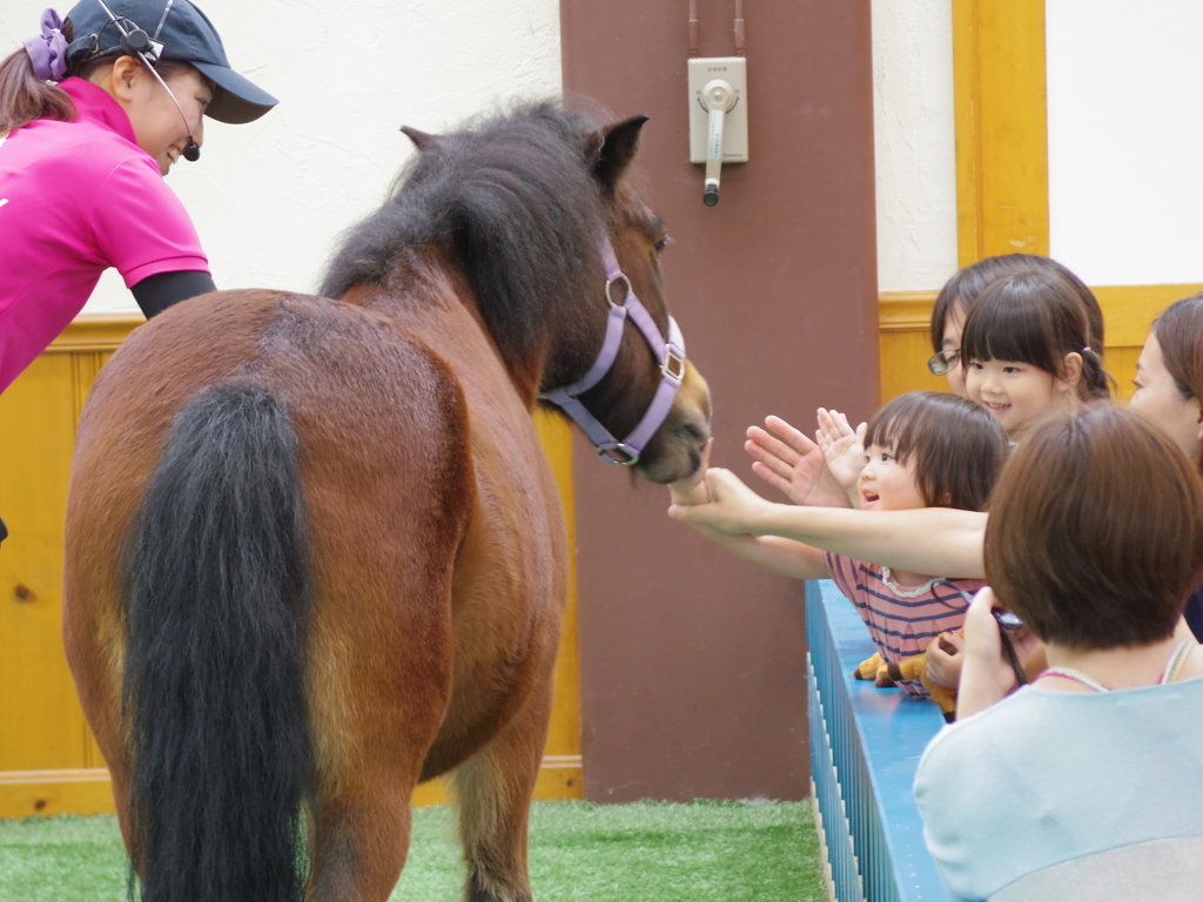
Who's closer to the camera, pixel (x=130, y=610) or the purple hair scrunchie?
pixel (x=130, y=610)
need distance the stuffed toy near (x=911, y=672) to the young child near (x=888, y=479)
around 0.9 ft
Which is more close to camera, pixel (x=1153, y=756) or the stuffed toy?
pixel (x=1153, y=756)
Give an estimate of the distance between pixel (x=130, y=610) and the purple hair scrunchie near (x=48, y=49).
around 3.0 ft
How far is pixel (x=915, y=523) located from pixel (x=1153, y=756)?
around 2.3 ft
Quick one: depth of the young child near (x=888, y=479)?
around 8.2 ft
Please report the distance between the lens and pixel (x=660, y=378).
around 9.0 ft
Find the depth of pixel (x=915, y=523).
around 7.6 ft
